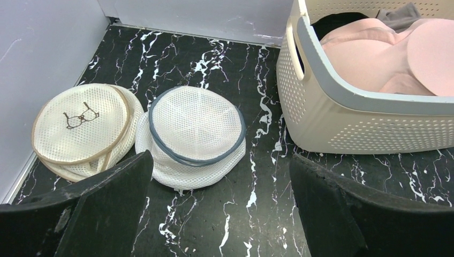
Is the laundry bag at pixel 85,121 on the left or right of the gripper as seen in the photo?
left
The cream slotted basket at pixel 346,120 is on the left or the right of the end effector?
right
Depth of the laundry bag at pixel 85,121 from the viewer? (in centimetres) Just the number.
40.6
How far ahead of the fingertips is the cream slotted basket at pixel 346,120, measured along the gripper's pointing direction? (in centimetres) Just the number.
12.5
